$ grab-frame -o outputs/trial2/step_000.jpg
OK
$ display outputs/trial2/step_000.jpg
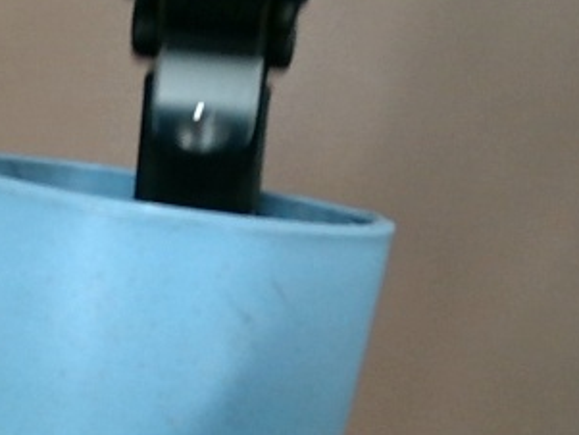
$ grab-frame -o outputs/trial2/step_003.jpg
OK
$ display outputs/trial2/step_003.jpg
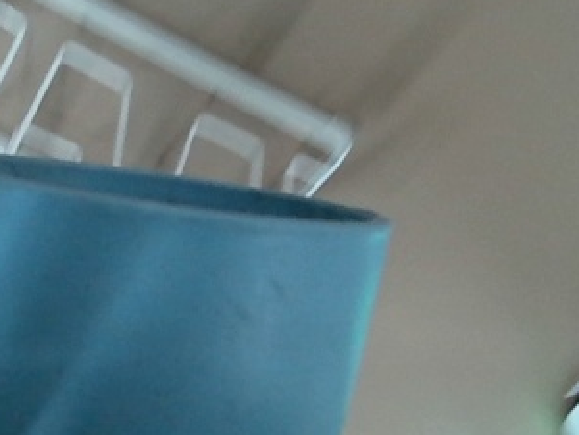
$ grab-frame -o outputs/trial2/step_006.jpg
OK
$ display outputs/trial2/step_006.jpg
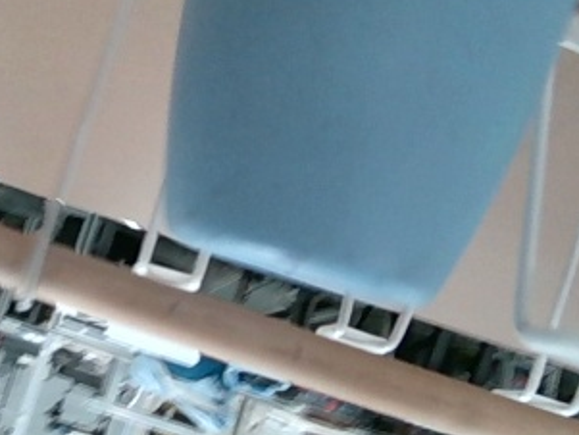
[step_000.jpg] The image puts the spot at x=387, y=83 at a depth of 65.8cm.
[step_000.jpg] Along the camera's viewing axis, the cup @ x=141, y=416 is 9.8cm out.
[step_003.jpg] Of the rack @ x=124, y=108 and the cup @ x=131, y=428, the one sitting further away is the rack.
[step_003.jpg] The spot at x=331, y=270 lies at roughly 10.7cm from the camera.
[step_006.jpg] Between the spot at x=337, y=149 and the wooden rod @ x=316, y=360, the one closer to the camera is the spot at x=337, y=149.
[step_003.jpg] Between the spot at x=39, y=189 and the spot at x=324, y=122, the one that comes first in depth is the spot at x=39, y=189.
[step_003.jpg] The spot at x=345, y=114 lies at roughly 44.8cm from the camera.
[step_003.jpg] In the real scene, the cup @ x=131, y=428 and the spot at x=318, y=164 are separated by 37.6cm, point to point.
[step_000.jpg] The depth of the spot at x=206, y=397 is 10.0cm.
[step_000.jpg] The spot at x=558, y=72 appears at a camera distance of 68.2cm.
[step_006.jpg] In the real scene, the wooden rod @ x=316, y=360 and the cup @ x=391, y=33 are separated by 8.8cm, point to point.
